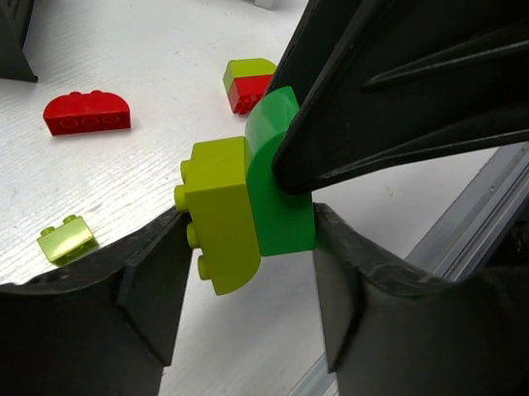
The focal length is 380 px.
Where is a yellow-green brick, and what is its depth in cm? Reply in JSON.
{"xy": [213, 194], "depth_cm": 11.4}
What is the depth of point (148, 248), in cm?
9.6
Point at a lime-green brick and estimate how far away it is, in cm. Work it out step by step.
Location: (241, 67)
Endpoints: (224, 78), (268, 60)
Size in the image = sqrt((268 - 224)^2 + (78 - 60)^2) = 48 px
True size ≈ 4.5 cm
Distance from the camera = focal length * true size / size in the image = 380 * 4.5 / 48 = 35.6 cm
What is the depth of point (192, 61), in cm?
37.7
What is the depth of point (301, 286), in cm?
32.8
